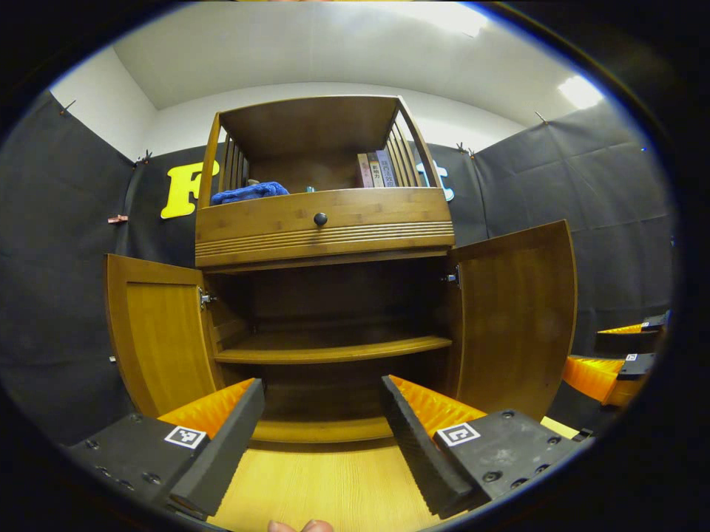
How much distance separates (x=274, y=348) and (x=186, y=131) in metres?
1.464

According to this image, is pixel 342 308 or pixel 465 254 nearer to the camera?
pixel 465 254

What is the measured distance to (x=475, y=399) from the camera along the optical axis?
1.165 feet

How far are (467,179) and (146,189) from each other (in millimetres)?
1747

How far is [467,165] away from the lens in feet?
3.959

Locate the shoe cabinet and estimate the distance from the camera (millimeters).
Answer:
[324, 229], 466 millimeters

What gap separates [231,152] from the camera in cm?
64.8

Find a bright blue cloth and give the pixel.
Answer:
(248, 192)

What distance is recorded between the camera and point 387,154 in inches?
29.36

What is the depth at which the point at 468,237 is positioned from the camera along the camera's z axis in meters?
1.136

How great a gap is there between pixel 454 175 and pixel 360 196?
0.983 m

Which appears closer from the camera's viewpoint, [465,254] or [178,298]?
[178,298]

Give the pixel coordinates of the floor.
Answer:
(328, 488)

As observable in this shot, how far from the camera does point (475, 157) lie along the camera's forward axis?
1.206 m

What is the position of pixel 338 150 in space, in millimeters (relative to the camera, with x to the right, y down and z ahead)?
(-52, -552, 885)

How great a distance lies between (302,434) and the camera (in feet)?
1.502

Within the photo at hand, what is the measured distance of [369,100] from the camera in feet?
1.909

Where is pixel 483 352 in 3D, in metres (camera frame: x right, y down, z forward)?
(0.241, 0.172, 0.360)

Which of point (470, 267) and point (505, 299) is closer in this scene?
point (505, 299)

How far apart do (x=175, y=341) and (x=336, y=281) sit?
621 mm
